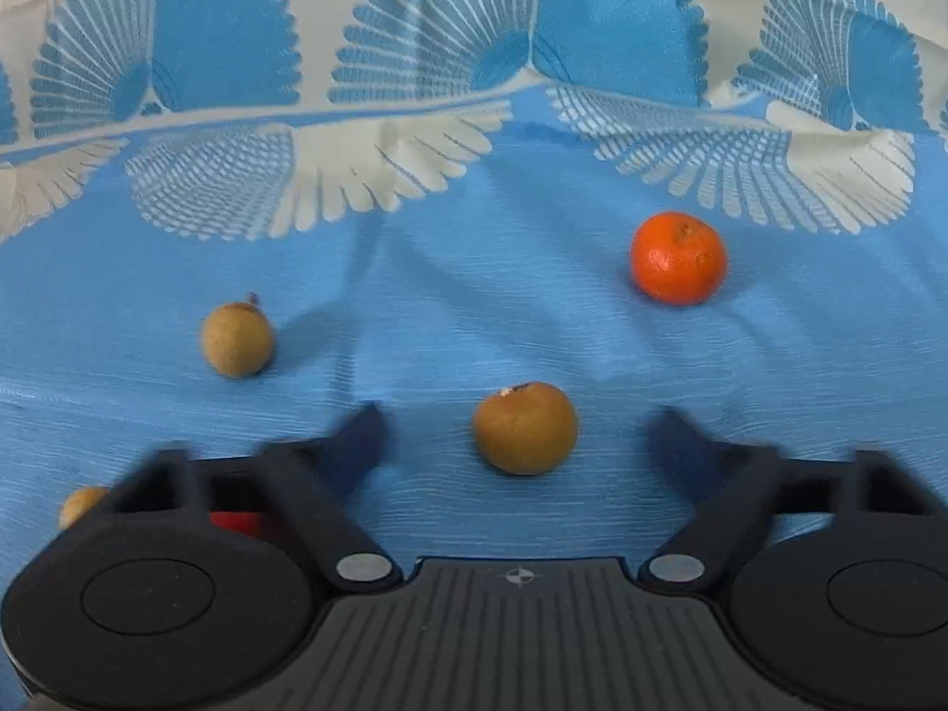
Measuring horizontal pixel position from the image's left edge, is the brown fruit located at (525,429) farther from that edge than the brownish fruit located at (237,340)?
yes
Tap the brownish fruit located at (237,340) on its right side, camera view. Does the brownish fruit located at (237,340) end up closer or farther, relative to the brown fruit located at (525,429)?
farther
